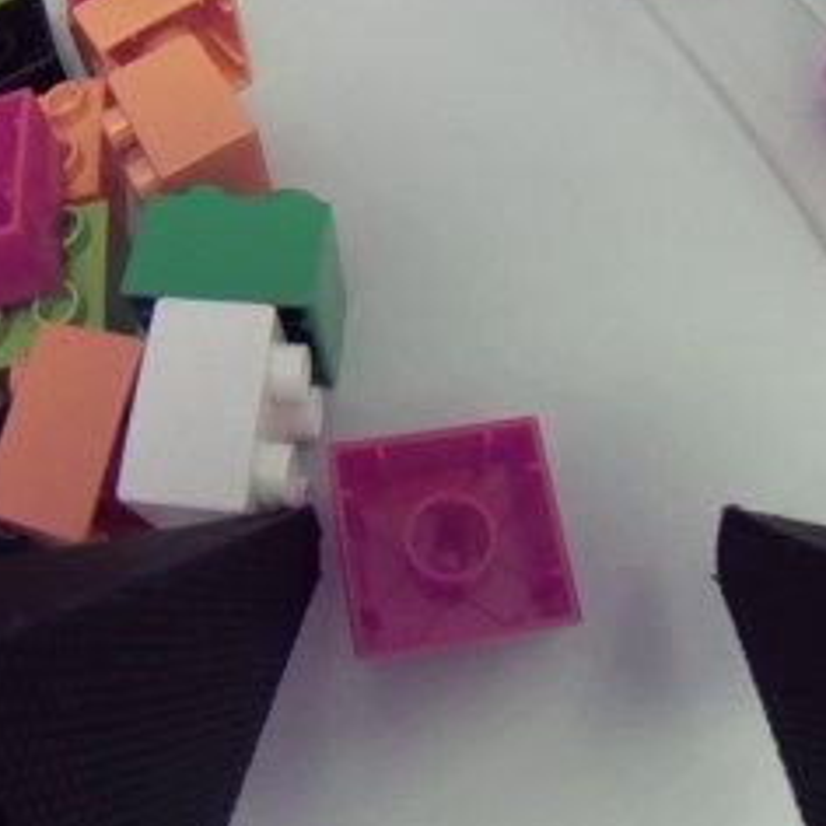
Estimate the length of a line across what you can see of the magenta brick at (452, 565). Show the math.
True span ≈ 3.1 cm
Endpoints: (430, 431), (466, 645)
Apparent span = √((466 - 430)² + (645 - 431)²) = 217 px
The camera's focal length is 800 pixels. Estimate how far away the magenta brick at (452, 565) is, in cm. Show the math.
Distance from the camera = focal length · true span / apparent span = 800 · 3.1 / 217 = 11.4 cm
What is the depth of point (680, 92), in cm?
18.5
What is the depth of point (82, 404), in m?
0.102
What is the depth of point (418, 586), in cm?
10.7
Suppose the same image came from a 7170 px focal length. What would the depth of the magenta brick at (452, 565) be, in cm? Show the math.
Distance from the camera = focal length · true span / apparent span = 7170 · 3.1 / 217 = 102.4 cm
